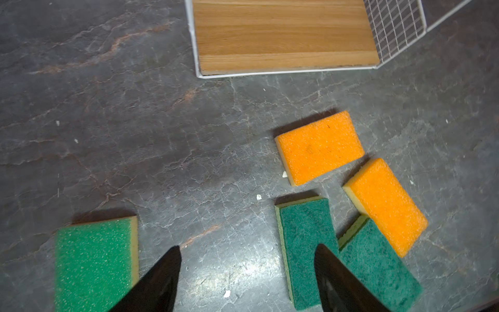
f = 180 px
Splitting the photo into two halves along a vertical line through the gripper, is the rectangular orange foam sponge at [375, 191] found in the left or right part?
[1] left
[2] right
2
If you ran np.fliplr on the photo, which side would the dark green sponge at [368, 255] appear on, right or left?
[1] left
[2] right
1
